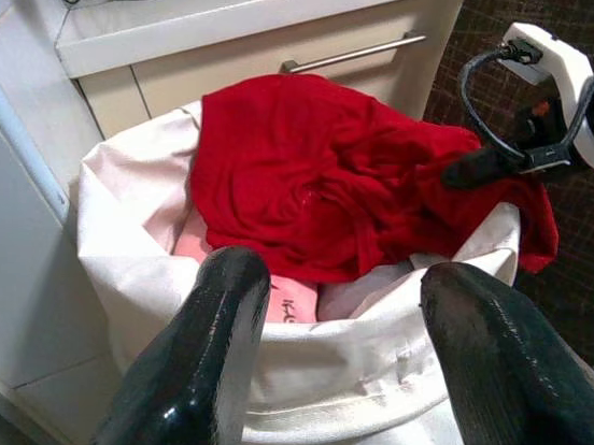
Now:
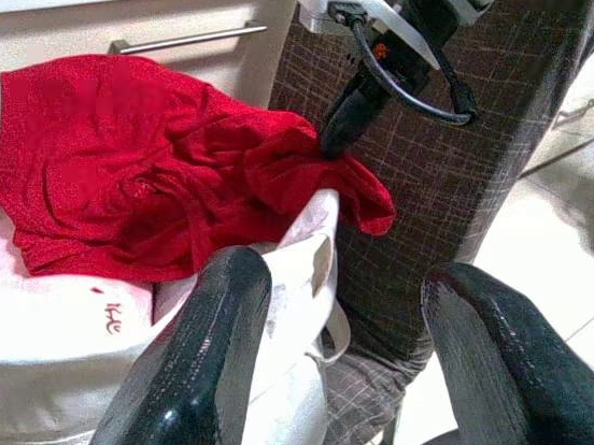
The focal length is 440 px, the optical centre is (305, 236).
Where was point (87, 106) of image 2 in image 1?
[266, 122]
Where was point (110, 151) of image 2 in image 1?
[283, 161]
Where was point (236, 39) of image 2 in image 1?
[394, 50]
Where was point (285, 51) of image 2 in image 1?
[445, 58]
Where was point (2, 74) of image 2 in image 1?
[203, 97]
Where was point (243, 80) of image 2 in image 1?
[399, 88]
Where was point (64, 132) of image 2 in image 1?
[246, 145]
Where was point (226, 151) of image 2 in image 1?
[391, 163]
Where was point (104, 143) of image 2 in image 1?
[279, 154]
